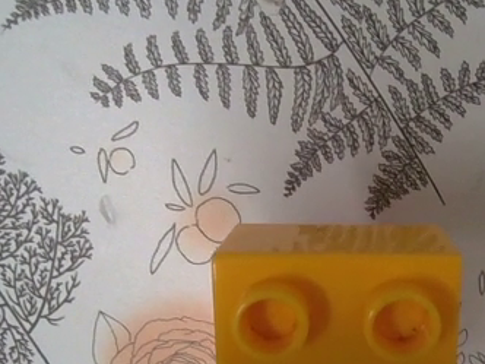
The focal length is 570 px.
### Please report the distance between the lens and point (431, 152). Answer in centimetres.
12.0cm.

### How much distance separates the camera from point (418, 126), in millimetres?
119mm.

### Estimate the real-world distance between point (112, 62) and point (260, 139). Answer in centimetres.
3.5cm.

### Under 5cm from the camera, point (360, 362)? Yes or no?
No.

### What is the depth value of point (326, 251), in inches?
3.0in.

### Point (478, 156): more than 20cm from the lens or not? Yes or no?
No.

